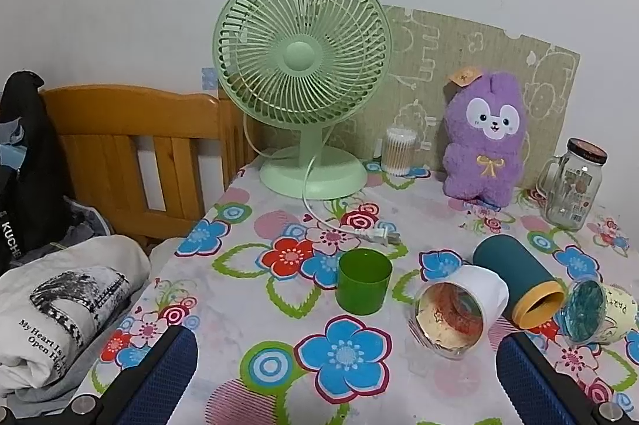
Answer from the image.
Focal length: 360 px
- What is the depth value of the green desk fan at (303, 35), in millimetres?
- 355 millimetres.
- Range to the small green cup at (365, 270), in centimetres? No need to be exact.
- 36 centimetres.
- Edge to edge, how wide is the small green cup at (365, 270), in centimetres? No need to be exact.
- 5 centimetres.
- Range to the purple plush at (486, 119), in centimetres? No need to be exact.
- 51 centimetres.
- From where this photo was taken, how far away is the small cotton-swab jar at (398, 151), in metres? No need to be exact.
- 0.59 metres.
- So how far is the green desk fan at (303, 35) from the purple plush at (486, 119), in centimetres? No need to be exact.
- 31 centimetres.
